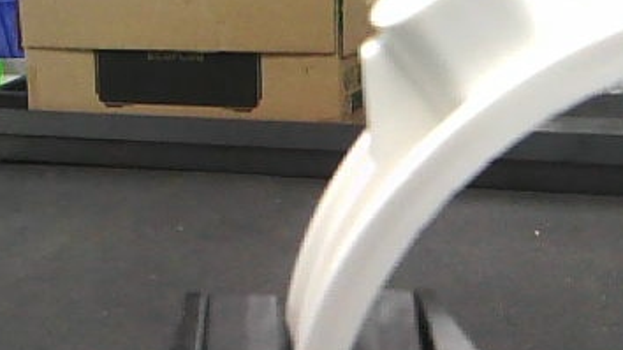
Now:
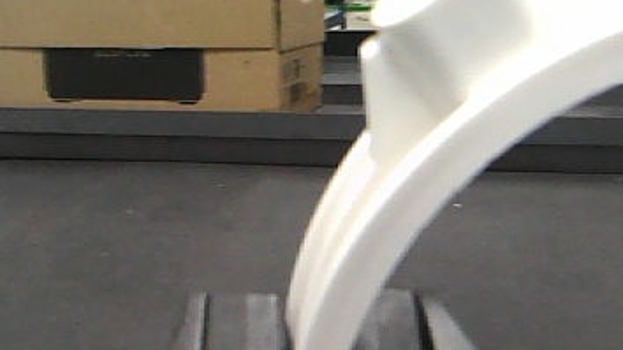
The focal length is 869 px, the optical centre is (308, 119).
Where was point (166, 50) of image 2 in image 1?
[221, 53]
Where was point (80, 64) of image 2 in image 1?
[132, 66]
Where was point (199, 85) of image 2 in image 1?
[256, 91]
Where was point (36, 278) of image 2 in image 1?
[80, 298]
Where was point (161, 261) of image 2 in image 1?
[211, 283]
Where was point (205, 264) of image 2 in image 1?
[258, 289]
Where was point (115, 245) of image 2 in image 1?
[164, 263]
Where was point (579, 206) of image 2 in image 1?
out of view
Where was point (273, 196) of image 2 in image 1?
hidden
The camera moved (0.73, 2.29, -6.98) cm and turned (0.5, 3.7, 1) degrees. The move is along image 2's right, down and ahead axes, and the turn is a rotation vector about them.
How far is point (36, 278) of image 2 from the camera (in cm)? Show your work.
In image 1: (80, 298)
Lens distortion: small
Corrected for the turn = (80, 298) rotated by (-0.5, -3.7, -1) degrees = (22, 314)
Shift in y = 314 - 278 = 36 px
Pixels from centre = 314 - 119 = 195 px
Depth = (focal length * move down - pixels from centre * move ahead) / shift = (869 * 2.29 - 195 * (-6.98)) / 36 = (1990.01 - (-1361.1)) / 36 = 3351.11 / 36 = 93.1 cm
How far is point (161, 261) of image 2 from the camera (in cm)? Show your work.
In image 1: (211, 283)
Lens distortion: small
Corrected for the turn = (211, 283) rotated by (-0.5, -3.7, -1) degrees = (156, 295)
Shift in y = 295 - 261 = 34 px
Pixels from centre = 295 - 119 = 176 px
Depth = (focal length * move down - pixels from centre * move ahead) / shift = (869 * 2.29 - 176 * (-6.98)) / 34 = (1990.01 - (-1228.48)) / 34 = 3218.49 / 34 = 94.7 cm
